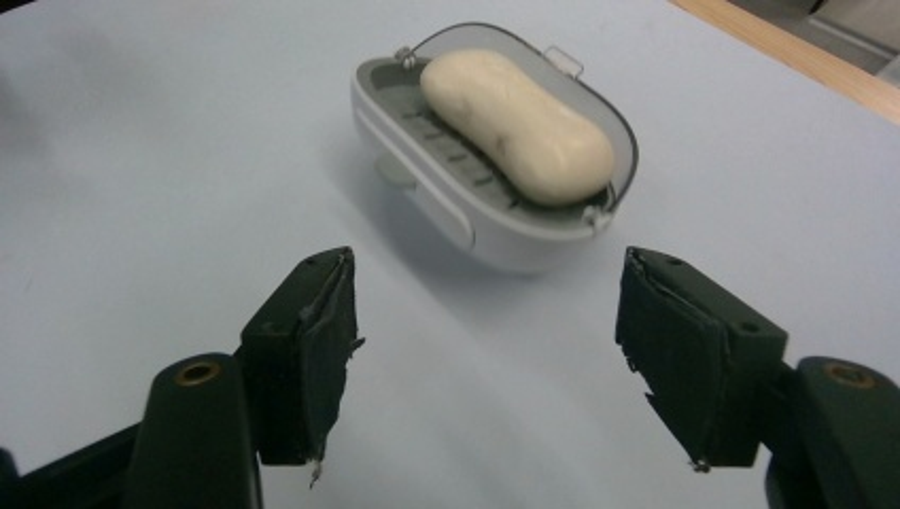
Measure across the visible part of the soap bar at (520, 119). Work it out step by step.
Actual span ≈ 3.4 cm
Opposite edges: (489, 153), (547, 91)
Span in the image = sqrt((547 - 489)^2 + (153 - 91)^2) = 85 px
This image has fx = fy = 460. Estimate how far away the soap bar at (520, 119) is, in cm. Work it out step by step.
Depth = focal length * actual span / span in the image = 460 * 3.4 / 85 = 18.4 cm
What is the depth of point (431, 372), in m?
0.194
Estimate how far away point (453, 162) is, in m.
0.186
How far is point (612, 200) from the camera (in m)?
0.181
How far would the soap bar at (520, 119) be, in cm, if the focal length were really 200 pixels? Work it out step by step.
Depth = focal length * actual span / span in the image = 200 * 3.4 / 85 = 8.0 cm
